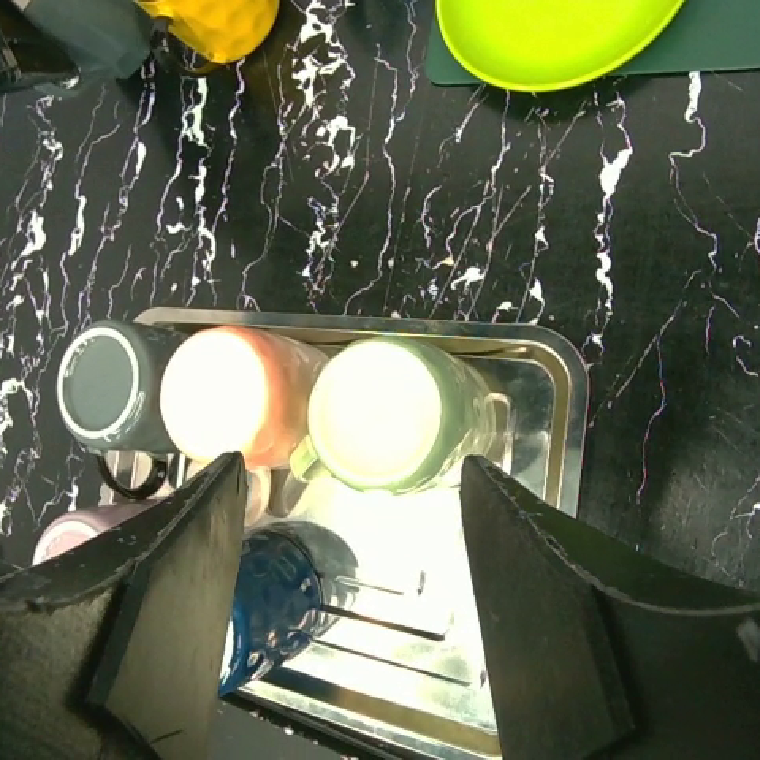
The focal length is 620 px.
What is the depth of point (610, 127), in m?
0.36
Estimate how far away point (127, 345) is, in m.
0.38
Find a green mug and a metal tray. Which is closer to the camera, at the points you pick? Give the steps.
Green mug: pixel (401, 410), depth ≈ 30.3 cm
Metal tray: pixel (393, 673), depth ≈ 38.5 cm
Depths: 30.3 < 38.5
Closer to the camera: green mug
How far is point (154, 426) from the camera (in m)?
0.39
